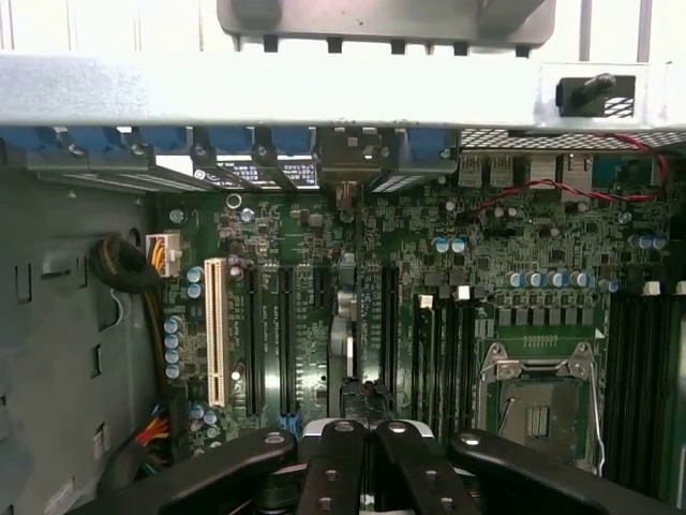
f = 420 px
Q: what depth is the spot at x=129, y=436 at
(in cm)
A: ~22.3 cm
Q: Which is closer to where the photo was taken from, the spot at x=473, y=417 or the spot at x=49, y=142?
A: the spot at x=49, y=142
Q: The spot at x=26, y=168 closer than the spot at x=561, y=158? (Y/N)
A: Y
Q: Find the distance between the spot at x=628, y=43 and the camera. (in cm)
A: ~26.9 cm
Q: How far off is the spot at x=26, y=168 from the spot at x=129, y=436 (cm)?
A: ~14.7 cm
Q: How much distance separates the camera from the spot at x=509, y=431 (cm)?
A: ~26.5 cm
Q: Not the pixel distance, the real one: how far is the spot at x=628, y=43 from the spot at x=509, y=431 (cm)?
A: ~26.1 cm
Q: Give me the direct distance from the spot at x=473, y=417 to the spot at x=561, y=158. (in cm)
A: ~16.2 cm
